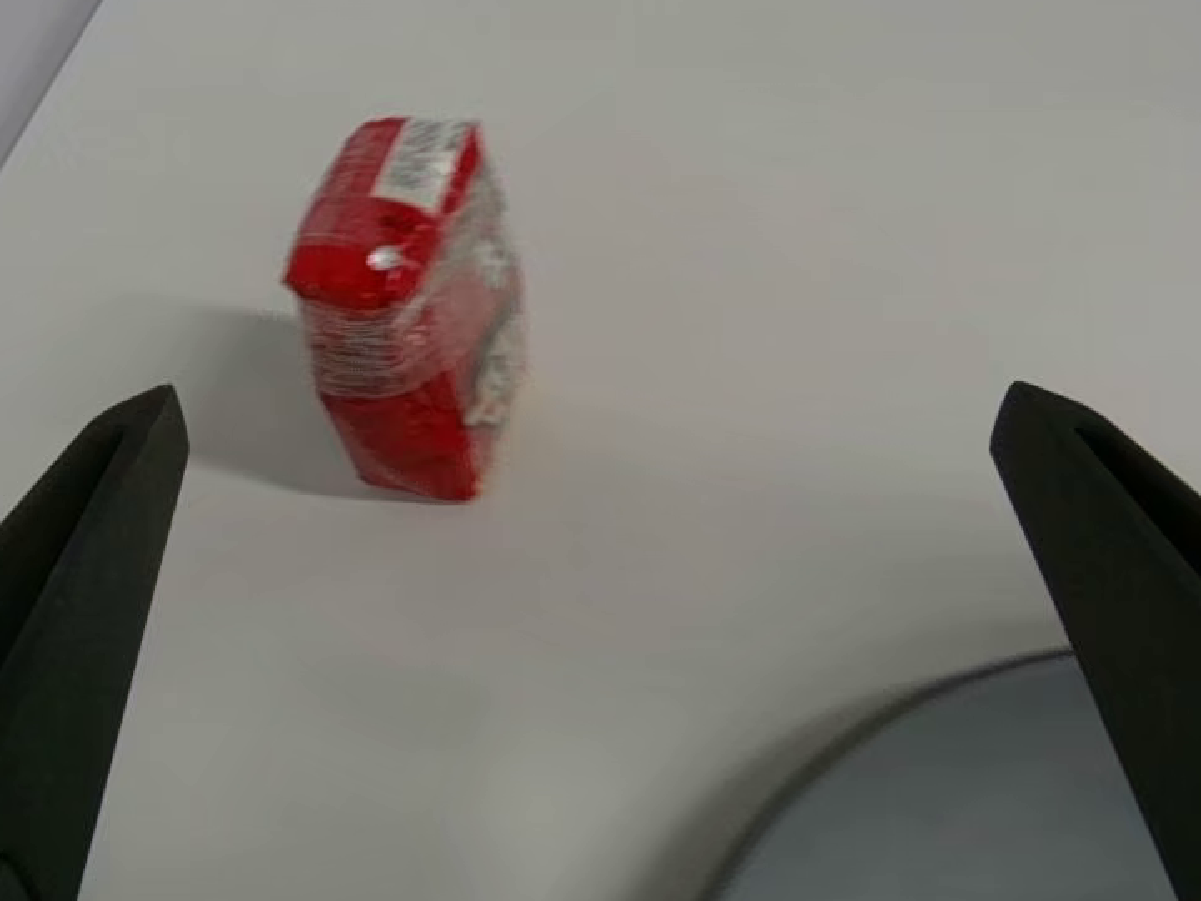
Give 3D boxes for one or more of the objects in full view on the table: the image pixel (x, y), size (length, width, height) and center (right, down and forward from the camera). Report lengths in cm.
- red package: [403, 272], [5.0, 3.3, 9.1], [-3.9, -2.3, 24.4] cm

